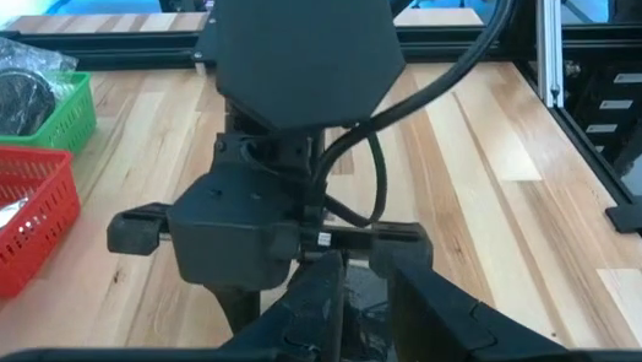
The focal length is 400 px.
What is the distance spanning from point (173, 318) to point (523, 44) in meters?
0.512

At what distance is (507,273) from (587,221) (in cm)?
9.7

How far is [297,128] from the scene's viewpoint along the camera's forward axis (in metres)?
0.132

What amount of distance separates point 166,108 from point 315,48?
1.257ft

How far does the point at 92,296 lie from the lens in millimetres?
290

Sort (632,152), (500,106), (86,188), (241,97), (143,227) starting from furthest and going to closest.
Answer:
1. (632,152)
2. (500,106)
3. (86,188)
4. (143,227)
5. (241,97)

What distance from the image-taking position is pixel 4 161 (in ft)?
1.096

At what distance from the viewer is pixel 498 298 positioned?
277 millimetres

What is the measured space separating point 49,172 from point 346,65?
0.308 meters

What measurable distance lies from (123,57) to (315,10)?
493 mm

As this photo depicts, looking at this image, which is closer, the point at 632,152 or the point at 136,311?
the point at 136,311

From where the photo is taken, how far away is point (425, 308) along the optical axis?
0.072m

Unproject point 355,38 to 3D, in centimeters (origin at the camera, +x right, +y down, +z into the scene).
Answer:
(1.1, -4.6, 13.0)

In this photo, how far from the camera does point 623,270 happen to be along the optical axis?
0.289 metres

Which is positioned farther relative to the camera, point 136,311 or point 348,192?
point 348,192

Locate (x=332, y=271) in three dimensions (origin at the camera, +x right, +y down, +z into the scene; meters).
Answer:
(0.003, 0.020, 0.089)

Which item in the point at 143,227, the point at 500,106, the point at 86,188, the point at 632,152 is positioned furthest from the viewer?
the point at 632,152

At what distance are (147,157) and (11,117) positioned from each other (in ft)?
0.398

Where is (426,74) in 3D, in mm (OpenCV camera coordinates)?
(135, -136, 508)

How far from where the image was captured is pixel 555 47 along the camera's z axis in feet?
1.494

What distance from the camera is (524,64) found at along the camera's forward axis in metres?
0.517

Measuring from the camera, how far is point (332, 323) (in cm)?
6.9
